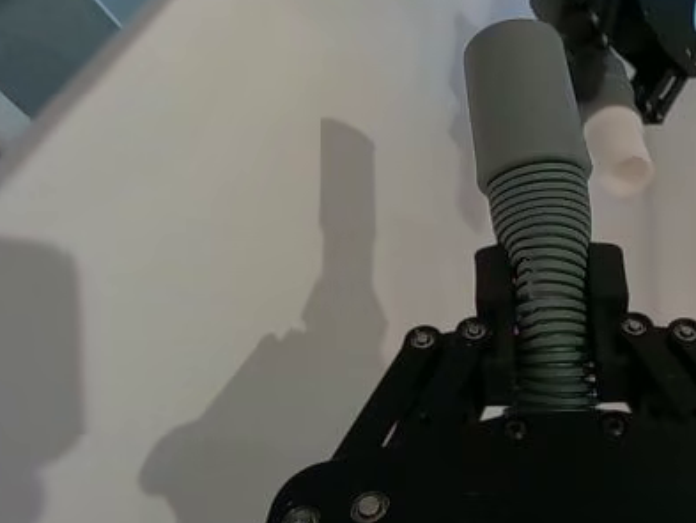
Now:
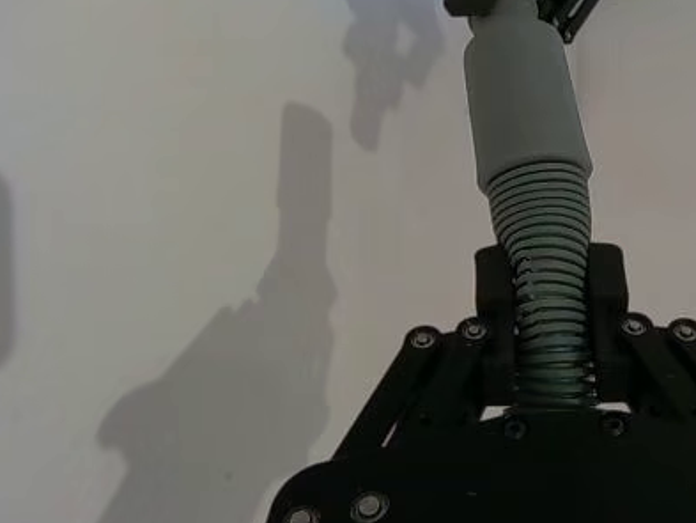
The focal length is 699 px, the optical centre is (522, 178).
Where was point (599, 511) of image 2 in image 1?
on the gripper
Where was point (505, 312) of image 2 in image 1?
on the gripper
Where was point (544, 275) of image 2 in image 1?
moved
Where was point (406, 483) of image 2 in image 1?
on the gripper
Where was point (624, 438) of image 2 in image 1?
on the gripper
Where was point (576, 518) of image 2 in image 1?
on the gripper
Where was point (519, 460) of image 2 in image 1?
on the gripper
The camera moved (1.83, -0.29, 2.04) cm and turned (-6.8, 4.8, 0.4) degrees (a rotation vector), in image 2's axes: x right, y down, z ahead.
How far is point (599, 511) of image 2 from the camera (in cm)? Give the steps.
In image 1: it moves with the camera, so can't triangulate
Depth by eye ≈ 10.6 cm
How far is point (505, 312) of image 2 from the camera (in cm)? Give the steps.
In image 1: it moves with the camera, so can't triangulate
Depth by eye ≈ 15.7 cm
